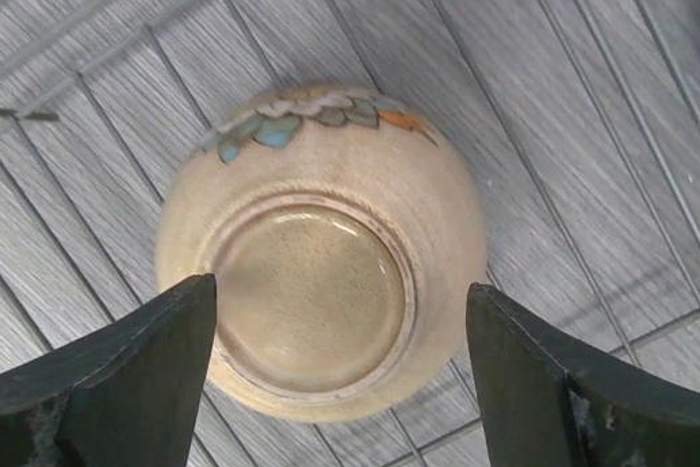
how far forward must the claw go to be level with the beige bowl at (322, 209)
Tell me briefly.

Approximately 1.6 cm.

